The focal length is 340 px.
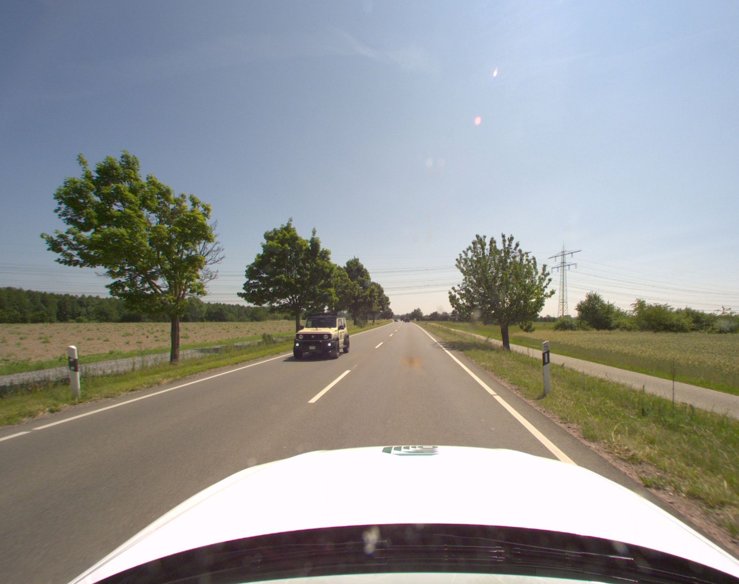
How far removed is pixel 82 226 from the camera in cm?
1299

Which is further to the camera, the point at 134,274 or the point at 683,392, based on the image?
the point at 134,274

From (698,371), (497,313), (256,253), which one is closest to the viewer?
(698,371)

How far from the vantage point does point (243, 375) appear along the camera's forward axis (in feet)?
31.5

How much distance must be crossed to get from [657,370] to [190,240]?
20841 millimetres

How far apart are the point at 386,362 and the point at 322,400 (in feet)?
18.7

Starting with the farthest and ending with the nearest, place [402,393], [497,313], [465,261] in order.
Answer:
[465,261], [497,313], [402,393]

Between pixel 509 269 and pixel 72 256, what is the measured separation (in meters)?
19.2

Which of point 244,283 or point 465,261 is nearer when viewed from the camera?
point 465,261

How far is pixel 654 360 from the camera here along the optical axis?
15813 millimetres

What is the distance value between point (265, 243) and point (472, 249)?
16.9 meters

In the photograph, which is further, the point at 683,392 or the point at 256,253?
the point at 256,253

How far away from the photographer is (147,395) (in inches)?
291

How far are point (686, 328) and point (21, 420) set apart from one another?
195 ft

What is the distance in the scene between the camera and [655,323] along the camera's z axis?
4151 cm

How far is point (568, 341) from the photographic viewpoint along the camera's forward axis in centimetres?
2497

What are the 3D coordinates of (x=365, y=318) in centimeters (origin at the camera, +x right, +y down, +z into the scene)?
(-40, 562, 7311)

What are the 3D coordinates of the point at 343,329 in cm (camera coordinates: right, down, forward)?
(-108, 168, 1522)

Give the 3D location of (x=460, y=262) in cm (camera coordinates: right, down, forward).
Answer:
(596, -188, 2169)

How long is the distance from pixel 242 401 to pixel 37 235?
12.0 metres

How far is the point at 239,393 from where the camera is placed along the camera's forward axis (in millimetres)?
7375

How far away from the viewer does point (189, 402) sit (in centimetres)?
669

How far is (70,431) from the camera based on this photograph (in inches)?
201
